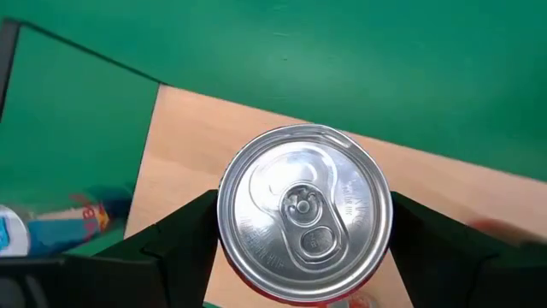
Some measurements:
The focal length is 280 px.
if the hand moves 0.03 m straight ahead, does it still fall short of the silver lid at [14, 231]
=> yes
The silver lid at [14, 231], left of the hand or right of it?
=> Left, I think.
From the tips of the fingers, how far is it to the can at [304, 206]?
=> 0.023 m from the fingertips.
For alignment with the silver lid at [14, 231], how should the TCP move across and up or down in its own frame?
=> It's 0.196 m to the left and 0.063 m down.
